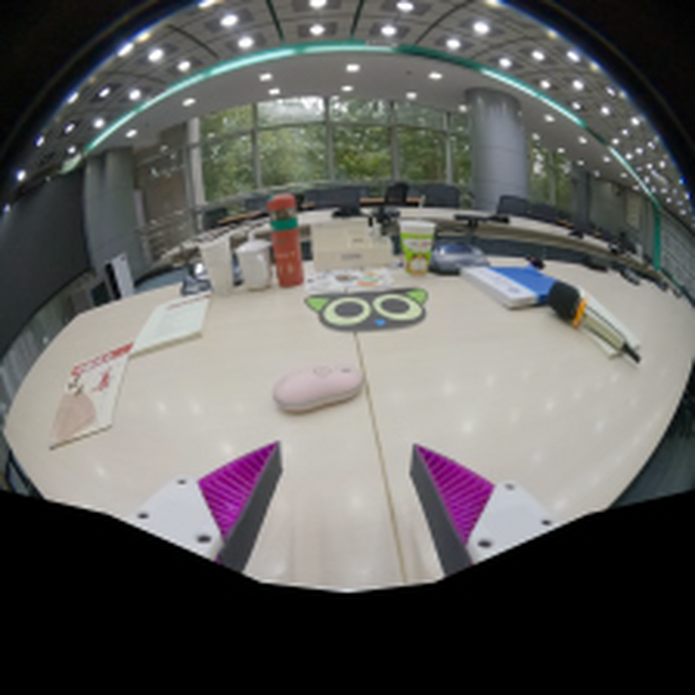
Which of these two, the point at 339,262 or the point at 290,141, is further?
the point at 290,141

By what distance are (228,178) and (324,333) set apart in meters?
5.448

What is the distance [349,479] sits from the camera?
0.226 metres

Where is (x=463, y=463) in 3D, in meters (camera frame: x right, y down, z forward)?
(0.112, 0.113, 0.227)

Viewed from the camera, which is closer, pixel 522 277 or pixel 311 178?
pixel 522 277

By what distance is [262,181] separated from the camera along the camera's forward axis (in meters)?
4.358

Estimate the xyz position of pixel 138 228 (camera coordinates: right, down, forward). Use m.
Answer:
(-4.169, -2.355, 3.721)

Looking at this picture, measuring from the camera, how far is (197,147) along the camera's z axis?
3.472 meters

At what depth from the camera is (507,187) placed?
9.958 feet

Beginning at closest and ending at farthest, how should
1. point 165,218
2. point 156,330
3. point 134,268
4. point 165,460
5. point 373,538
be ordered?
1. point 373,538
2. point 165,460
3. point 156,330
4. point 134,268
5. point 165,218

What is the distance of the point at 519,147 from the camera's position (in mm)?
2586

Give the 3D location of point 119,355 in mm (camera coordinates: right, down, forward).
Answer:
(-491, 19, 423)

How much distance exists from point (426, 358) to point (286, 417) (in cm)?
20.5

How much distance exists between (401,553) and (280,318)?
43.7 cm

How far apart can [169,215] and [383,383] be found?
5777mm

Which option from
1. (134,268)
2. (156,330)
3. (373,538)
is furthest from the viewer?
(134,268)

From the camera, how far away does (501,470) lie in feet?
0.697

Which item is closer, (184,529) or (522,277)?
(184,529)

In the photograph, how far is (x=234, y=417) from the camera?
0.969ft

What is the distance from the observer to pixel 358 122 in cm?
393.2

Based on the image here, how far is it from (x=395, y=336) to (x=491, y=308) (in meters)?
0.236

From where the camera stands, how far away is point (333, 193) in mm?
2734

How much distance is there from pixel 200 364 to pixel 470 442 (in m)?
0.394
